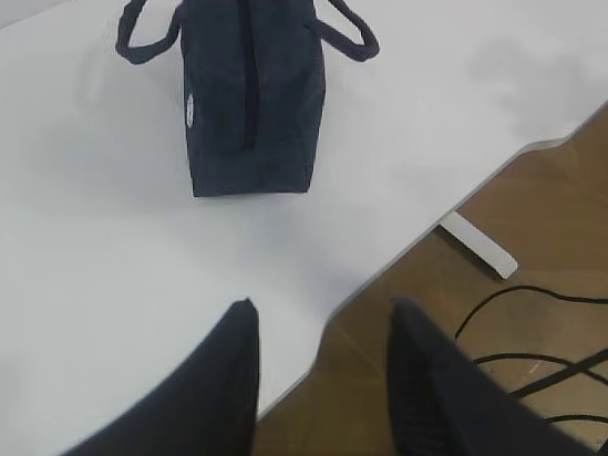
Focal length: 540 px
1. Estimate the distance between the camera and the lunch bag near x=249, y=70. Use centimeters. Just the number.
44.3
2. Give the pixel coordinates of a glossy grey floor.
Not in the image.
3. Find a brown floor. Give the pixel, then the depth in centimeters.
x=557, y=236, 138.2 centimetres
